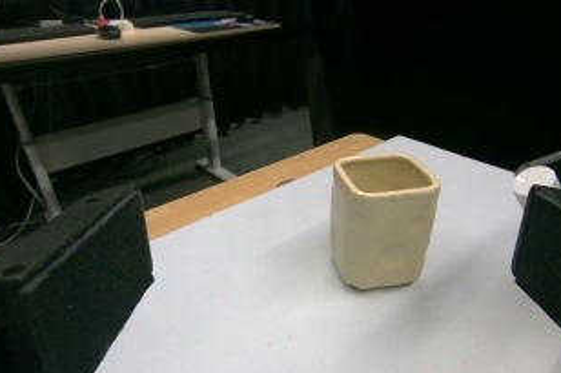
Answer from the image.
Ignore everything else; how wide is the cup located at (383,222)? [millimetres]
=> Maybe 95mm.
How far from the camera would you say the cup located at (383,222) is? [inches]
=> Approximately 13.2in.
